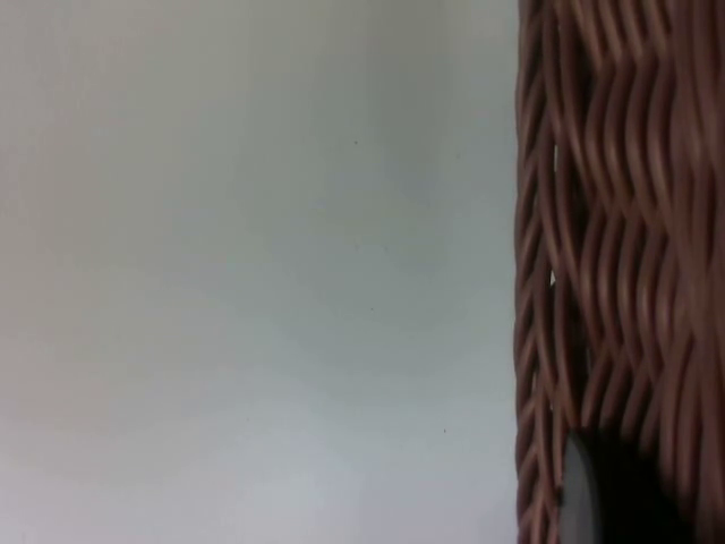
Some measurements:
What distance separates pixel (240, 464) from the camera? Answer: 0.328 meters
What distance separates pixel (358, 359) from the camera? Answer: 0.349 meters
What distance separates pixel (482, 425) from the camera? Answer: 0.385 meters
